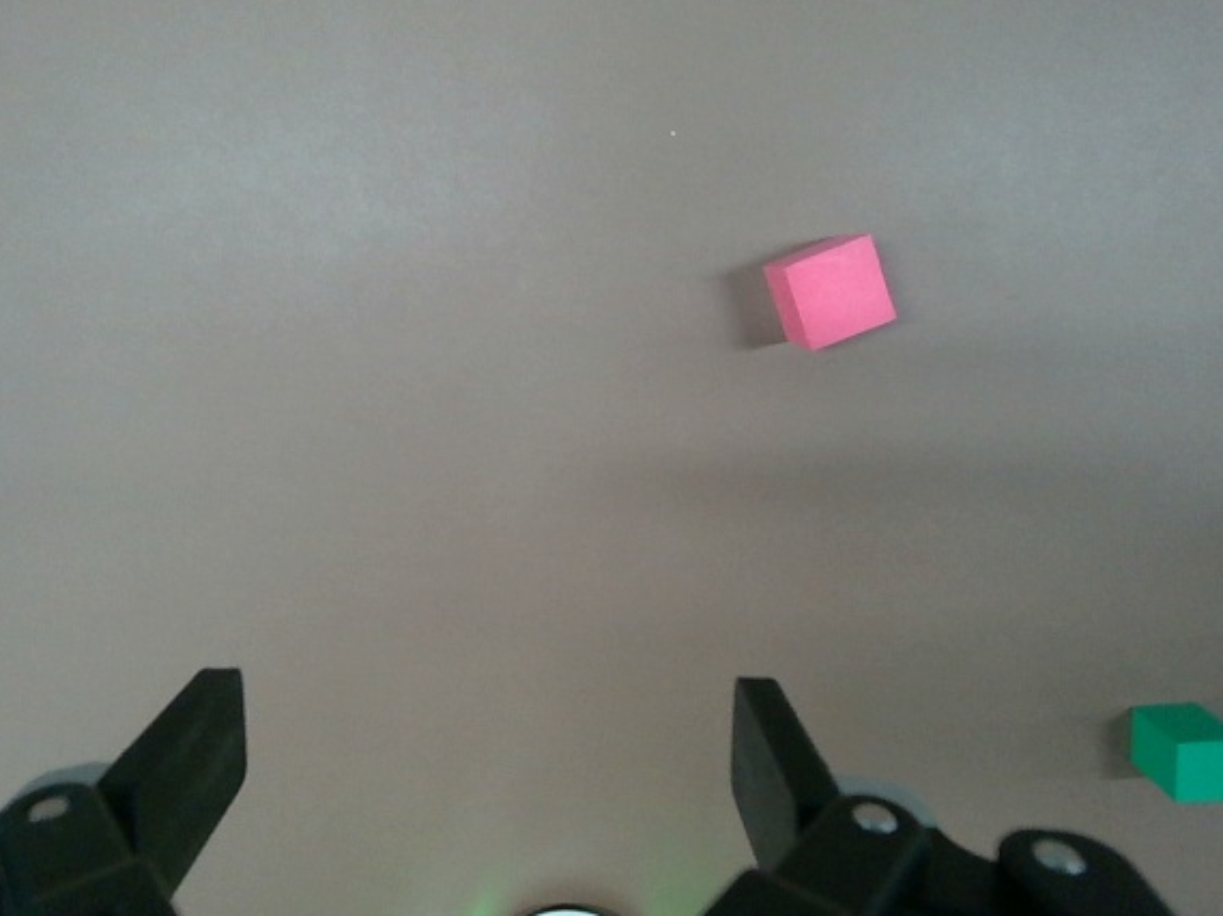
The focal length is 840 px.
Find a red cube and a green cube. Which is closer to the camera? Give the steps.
Red cube: at (832, 295), depth ≈ 54.6 cm
Green cube: at (1181, 749), depth ≈ 60.9 cm
Compare the depths: 54.6 < 60.9
Closer: red cube
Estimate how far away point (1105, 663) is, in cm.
64.9
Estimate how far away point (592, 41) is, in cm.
57.9
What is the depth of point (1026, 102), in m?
0.575
